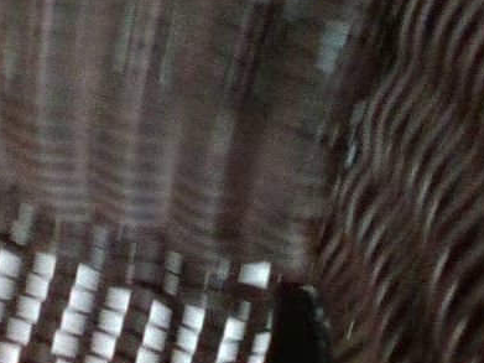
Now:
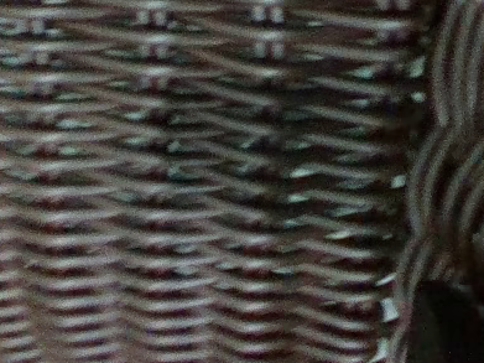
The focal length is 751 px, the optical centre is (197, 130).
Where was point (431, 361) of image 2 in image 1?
on the gripper
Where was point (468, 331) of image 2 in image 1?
on the gripper
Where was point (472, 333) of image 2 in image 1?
on the gripper
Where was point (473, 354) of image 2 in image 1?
on the gripper
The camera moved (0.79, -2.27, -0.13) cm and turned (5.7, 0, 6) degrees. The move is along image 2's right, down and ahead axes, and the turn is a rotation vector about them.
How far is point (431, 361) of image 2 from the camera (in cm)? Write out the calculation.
Same point in image 1: it moves with the camera, so can't triangulate
Estimated depth ≈ 10.1 cm
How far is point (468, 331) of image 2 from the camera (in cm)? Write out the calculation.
Same point in image 1: it moves with the camera, so can't triangulate
Estimated depth ≈ 10.5 cm
